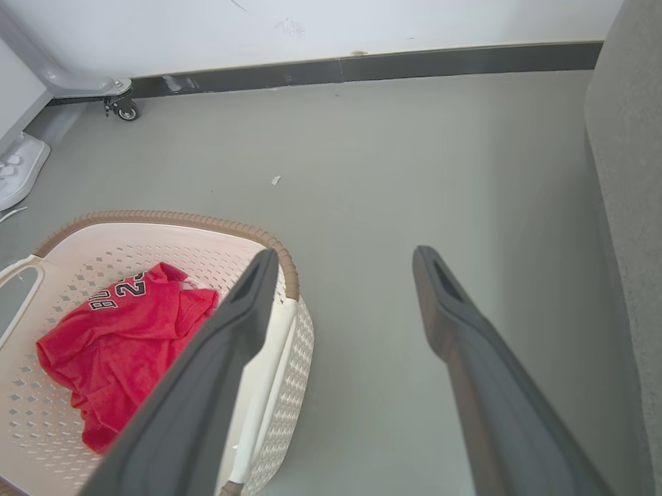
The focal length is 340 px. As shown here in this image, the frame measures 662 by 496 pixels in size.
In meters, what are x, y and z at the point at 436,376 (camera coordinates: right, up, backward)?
(0.106, -0.128, -0.340)

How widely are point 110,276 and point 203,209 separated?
17.0 cm

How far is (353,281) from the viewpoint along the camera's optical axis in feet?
1.34

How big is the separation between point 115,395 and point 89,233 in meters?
0.16

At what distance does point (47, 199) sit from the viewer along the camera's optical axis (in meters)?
0.60

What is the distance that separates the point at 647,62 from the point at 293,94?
506 millimetres

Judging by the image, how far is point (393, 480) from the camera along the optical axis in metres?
0.30

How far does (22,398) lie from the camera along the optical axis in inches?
11.90

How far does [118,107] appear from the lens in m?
0.64

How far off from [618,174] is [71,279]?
19.86 inches

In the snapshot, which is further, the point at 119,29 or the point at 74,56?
the point at 74,56

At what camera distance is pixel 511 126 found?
47.8cm

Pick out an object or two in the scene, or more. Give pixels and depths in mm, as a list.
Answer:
- white shoe [13, 171]: 607 mm

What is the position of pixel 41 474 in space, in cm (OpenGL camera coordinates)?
(-21.9, -17.2, -24.3)

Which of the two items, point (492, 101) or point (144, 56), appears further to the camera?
point (144, 56)

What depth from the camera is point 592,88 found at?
1.025 feet

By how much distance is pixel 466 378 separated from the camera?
7.1cm

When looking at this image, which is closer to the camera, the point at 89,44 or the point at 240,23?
the point at 240,23
